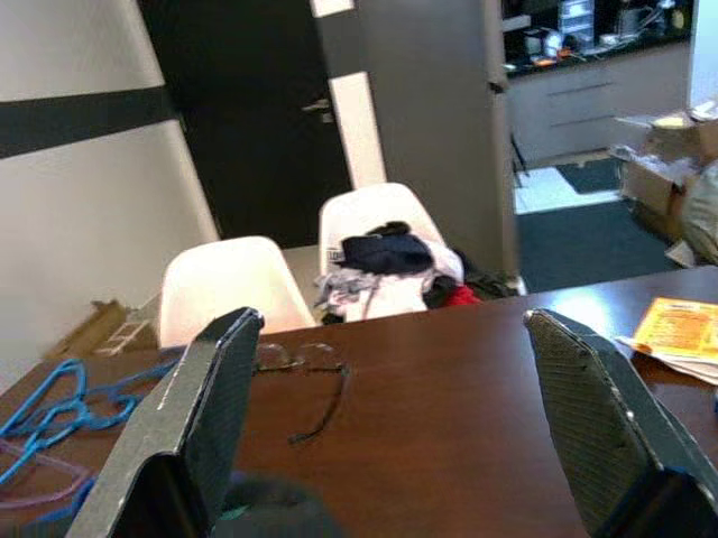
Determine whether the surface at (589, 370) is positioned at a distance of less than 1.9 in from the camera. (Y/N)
N
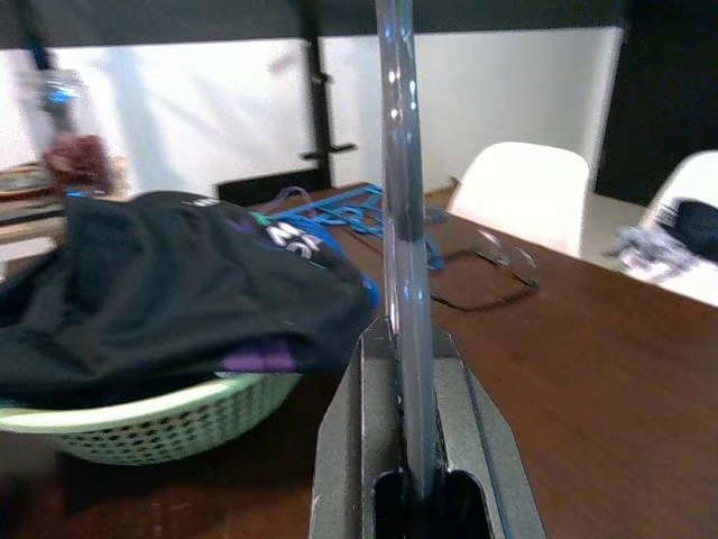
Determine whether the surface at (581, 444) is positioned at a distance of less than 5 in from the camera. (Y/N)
N
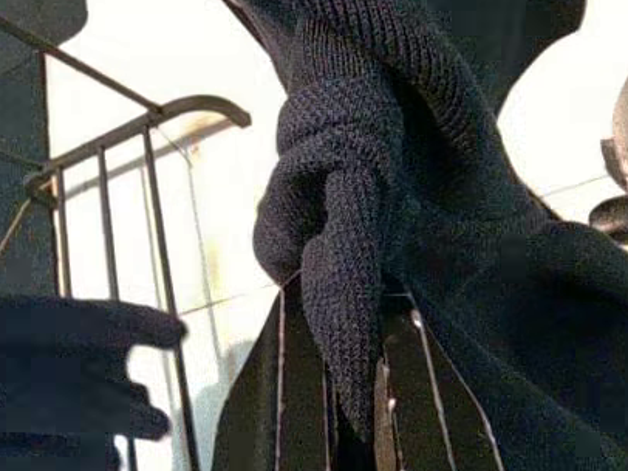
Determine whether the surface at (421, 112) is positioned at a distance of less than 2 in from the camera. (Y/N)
N
